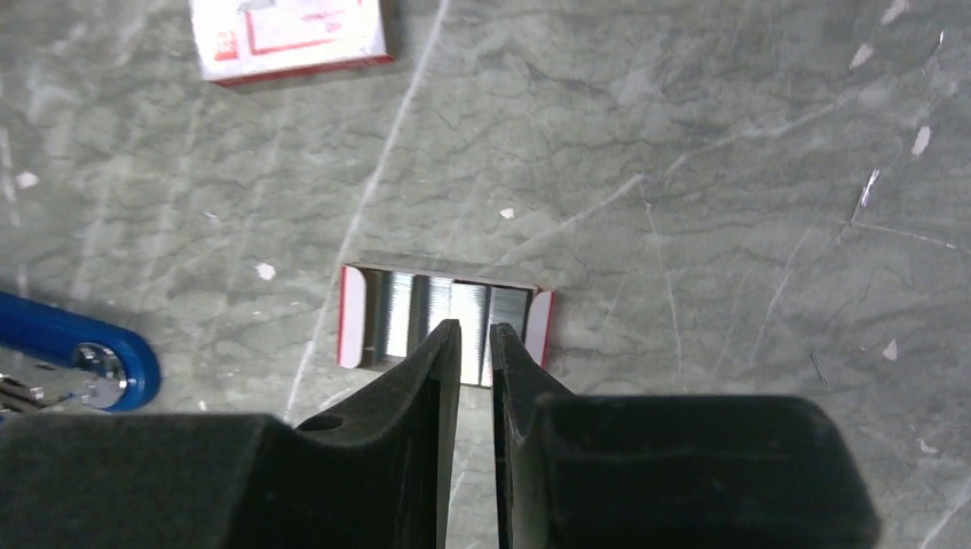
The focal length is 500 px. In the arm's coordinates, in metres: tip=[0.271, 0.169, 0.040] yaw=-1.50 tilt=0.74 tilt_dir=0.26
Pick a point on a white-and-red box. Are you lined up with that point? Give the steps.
White-and-red box: at (265, 39)
Spot straight below the gripper: (495, 310)
Offset right in the picture ≈ -0.075 m
Offset up in the picture ≈ 0.095 m
Picture right, in the arm's axes = (cos(yaw), sin(yaw)) = (cos(-1.50), sin(-1.50)) = (0.071, -0.997)
Picture up, in the arm's axes = (-sin(yaw), cos(yaw)) = (0.997, 0.071)
Move = offset right * picture right + offset up * picture up = -0.075 * (0.071, -0.997) + 0.095 * (0.997, 0.071) = (0.089, 0.082) m
Target = tip + move = (0.271, 0.169) + (0.089, 0.082) = (0.360, 0.251) m
Distance to move = sqrt(0.089^2 + 0.082^2) = 0.121 m
Lined up (within 0.02 m)? 0.121 >= 0.02, so no
